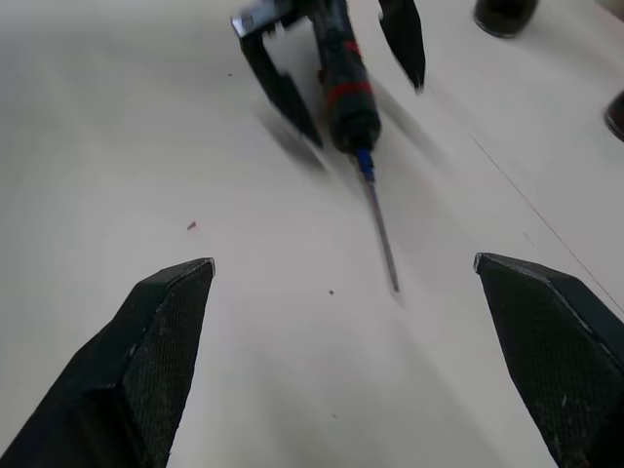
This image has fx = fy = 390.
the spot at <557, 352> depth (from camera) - 6.9 centimetres.
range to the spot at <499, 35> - 38.3 centimetres.
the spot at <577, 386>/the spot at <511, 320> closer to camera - The spot at <577, 386>.
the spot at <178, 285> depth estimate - 7.9 centimetres.
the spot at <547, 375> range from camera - 7.2 centimetres.
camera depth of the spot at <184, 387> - 7.9 centimetres.
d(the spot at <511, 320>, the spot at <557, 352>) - 1.6 centimetres.
